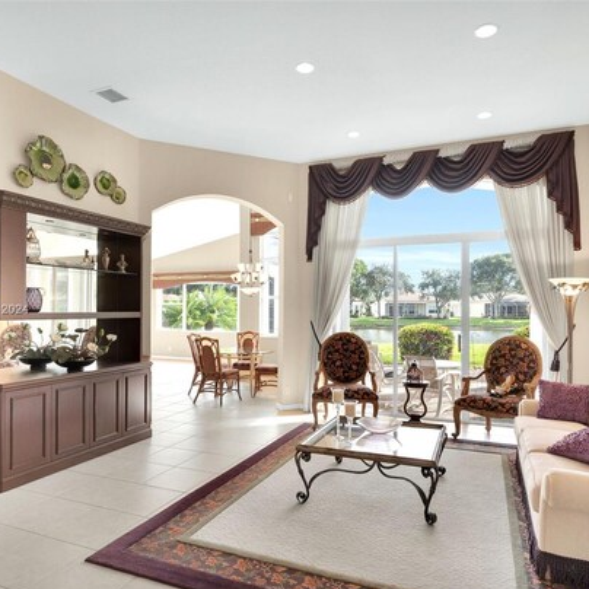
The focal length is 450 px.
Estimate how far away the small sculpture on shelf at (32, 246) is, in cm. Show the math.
Endpoints: (33, 228), (33, 262)
Actual size ~ 30.6 cm
Size in pixels = 262 - 228 = 34 px
Depth = focal length * actual size / size in pixels = 450 * 30.6 / 34 = 405.0 cm
